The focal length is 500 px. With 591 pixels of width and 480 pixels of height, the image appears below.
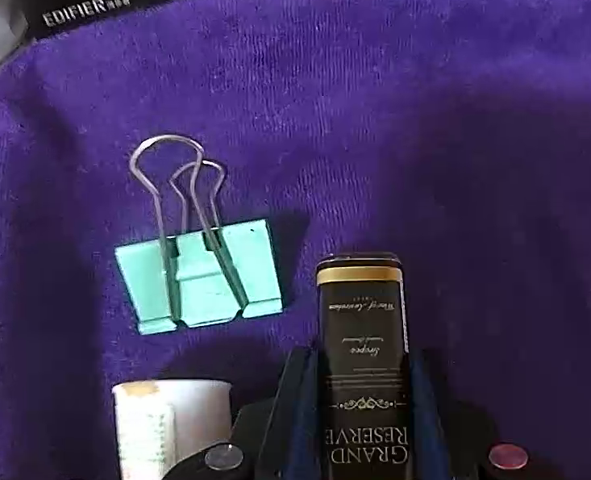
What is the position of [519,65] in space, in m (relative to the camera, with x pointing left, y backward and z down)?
(-0.080, -0.159, -0.064)

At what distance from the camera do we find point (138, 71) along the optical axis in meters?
0.15

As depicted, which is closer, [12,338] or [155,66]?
[12,338]

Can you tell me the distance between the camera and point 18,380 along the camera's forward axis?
0.11 m

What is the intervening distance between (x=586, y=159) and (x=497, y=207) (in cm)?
4.3

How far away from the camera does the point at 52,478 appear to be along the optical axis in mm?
102

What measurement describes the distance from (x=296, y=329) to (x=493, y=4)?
0.12 metres

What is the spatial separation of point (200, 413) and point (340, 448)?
0.110ft

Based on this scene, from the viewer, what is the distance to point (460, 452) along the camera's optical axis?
7.7cm

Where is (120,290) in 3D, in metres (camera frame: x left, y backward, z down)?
(0.053, -0.142, 0.015)

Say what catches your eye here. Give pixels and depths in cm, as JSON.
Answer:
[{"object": "purple towel", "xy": [452, 129], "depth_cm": 15.6}]

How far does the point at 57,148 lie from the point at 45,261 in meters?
0.04

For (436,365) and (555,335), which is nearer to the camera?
(436,365)

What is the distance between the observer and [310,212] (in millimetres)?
148

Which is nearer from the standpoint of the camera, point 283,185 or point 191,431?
point 191,431

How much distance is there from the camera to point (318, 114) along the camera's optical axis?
159mm

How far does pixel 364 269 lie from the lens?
0.409ft

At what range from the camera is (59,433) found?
0.367ft
